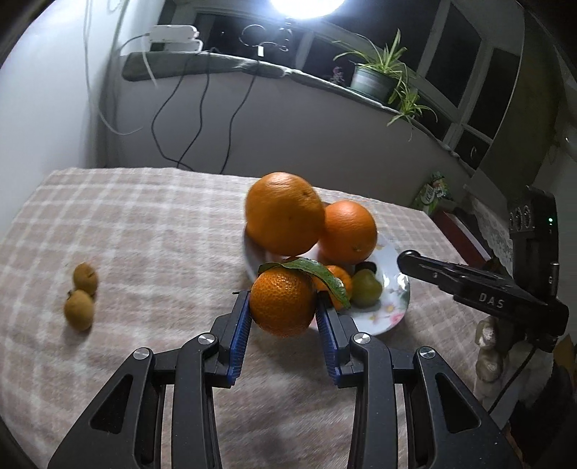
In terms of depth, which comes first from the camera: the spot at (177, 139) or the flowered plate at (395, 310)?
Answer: the flowered plate at (395, 310)
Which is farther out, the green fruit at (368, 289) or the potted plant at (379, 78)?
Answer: the potted plant
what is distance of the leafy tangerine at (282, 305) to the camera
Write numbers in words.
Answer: ten centimetres
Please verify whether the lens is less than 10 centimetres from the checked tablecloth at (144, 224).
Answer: no
